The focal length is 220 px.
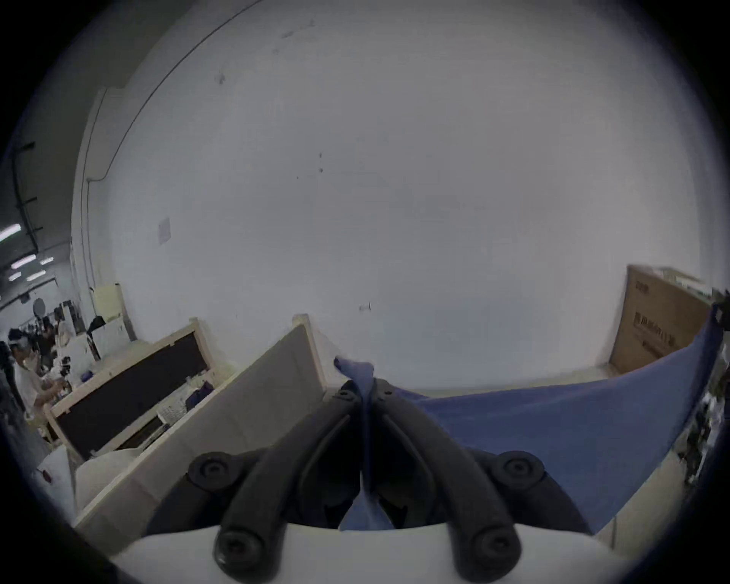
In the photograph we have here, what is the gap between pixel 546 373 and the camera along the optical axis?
0.69 m

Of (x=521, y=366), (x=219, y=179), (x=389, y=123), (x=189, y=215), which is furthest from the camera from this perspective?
(x=189, y=215)

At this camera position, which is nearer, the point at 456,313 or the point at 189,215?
the point at 456,313

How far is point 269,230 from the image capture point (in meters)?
0.83

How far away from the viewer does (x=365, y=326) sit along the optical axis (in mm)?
849

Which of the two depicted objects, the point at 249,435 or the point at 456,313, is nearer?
the point at 249,435

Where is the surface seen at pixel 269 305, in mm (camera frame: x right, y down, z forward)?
(-445, 59, 944)

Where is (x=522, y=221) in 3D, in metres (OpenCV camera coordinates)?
(0.533, -0.243, 0.581)

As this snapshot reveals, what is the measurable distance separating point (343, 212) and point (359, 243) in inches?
4.99

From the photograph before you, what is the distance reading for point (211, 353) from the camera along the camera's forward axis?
121.6 cm

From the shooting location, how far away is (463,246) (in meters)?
0.67

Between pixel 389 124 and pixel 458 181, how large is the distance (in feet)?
1.01

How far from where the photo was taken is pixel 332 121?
0.63 meters

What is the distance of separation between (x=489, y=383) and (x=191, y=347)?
5.416ft

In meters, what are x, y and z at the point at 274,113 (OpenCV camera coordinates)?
(-0.391, -0.774, 0.661)

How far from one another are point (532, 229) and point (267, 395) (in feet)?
3.38

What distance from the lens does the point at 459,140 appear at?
1.820 ft

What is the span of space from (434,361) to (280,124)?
1168 millimetres

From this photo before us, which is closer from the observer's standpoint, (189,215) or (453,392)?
(453,392)

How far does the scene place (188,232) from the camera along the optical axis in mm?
976

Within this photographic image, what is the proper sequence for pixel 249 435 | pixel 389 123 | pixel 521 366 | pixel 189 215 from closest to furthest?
pixel 249 435 < pixel 389 123 < pixel 521 366 < pixel 189 215

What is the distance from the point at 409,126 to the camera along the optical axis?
581 mm

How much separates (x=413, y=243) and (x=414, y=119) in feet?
1.46
